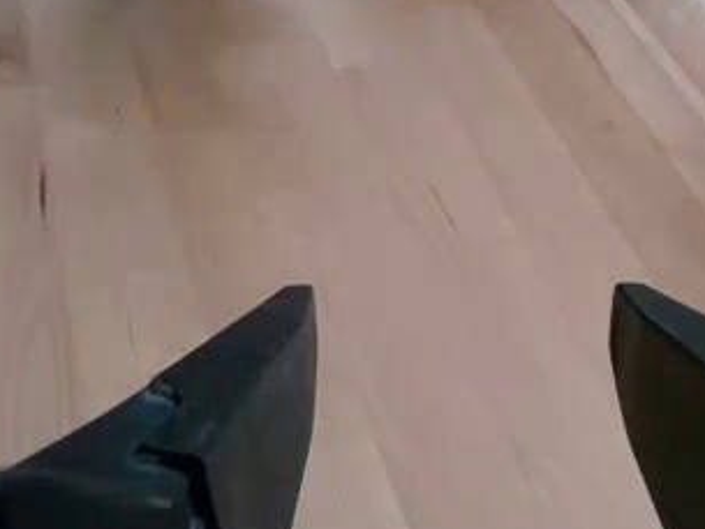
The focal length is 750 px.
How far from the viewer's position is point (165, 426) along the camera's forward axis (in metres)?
0.069

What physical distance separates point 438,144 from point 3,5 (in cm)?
23.2

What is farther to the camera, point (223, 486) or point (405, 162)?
point (405, 162)

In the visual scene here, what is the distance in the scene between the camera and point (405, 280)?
313 millimetres

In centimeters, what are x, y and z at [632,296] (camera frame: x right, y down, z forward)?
(3.8, 0.4, 10.0)

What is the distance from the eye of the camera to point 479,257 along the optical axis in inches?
12.66

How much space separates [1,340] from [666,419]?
257 millimetres

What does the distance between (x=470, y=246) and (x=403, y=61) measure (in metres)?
0.116

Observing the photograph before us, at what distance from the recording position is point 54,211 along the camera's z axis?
1.034ft

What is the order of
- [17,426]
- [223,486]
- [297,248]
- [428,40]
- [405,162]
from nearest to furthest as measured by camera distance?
[223,486] < [17,426] < [297,248] < [405,162] < [428,40]

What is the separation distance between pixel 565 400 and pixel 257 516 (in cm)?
23.1

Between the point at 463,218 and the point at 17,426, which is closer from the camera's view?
the point at 17,426

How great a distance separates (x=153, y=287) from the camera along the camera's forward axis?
11.86 inches

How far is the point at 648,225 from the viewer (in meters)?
0.339

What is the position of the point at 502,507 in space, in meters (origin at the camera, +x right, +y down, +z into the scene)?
(0.053, 0.084, 0.267)

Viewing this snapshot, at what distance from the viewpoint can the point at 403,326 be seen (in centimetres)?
30.1

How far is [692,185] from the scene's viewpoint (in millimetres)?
354

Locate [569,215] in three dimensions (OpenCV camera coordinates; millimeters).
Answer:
(100, -23, 338)

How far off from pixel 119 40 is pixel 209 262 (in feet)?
0.462

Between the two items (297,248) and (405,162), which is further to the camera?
(405,162)

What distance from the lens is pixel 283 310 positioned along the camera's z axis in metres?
0.098

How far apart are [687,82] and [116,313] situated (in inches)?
12.37

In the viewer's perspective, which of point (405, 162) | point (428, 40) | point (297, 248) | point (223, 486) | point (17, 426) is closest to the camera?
point (223, 486)
